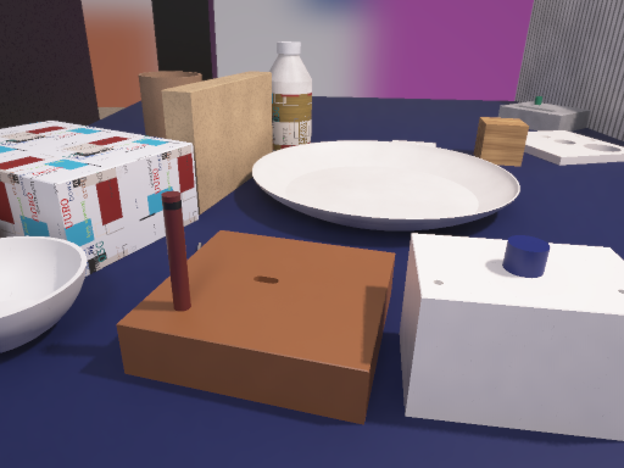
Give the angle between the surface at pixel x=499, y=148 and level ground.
90 degrees
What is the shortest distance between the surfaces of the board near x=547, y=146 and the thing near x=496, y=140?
0.04 metres
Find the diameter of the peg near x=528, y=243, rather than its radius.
0.02 metres
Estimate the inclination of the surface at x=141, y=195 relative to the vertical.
0 degrees
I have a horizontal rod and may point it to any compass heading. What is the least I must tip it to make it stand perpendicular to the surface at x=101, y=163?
88 degrees
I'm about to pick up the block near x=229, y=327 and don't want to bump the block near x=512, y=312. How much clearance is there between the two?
0.01 metres
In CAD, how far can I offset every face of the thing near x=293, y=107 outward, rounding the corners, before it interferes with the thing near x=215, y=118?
0.01 metres
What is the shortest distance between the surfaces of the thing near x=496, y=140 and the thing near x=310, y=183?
0.07 metres
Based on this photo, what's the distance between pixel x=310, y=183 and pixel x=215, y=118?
0.13 metres
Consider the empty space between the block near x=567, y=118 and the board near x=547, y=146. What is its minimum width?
0.02 metres
